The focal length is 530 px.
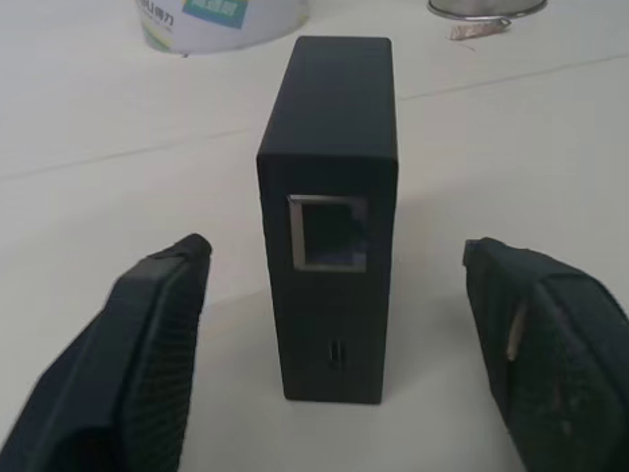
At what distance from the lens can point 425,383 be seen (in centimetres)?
10.5

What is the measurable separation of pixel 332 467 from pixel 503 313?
0.131ft

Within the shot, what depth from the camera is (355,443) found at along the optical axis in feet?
0.322

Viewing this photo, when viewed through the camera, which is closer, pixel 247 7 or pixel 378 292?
pixel 378 292

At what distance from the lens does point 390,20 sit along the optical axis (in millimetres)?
276

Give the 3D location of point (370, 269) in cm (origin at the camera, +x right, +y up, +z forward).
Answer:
(0.9, -0.5, 8.7)

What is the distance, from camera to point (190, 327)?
0.291ft

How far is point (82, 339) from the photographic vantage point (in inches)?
2.62

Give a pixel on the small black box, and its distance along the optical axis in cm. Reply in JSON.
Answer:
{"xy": [329, 223], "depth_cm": 8.4}

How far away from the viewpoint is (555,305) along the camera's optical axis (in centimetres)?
7.2

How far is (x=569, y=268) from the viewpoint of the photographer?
8.2cm

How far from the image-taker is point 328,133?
8.3cm

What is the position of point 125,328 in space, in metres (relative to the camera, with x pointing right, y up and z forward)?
(-0.024, -0.012, 0.068)

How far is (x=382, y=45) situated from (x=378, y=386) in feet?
0.237

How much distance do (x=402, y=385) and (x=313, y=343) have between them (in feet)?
0.068

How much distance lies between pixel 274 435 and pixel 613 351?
0.060 metres

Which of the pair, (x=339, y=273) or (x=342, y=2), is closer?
(x=339, y=273)

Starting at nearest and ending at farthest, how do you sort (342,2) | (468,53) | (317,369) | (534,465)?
1. (534,465)
2. (317,369)
3. (468,53)
4. (342,2)
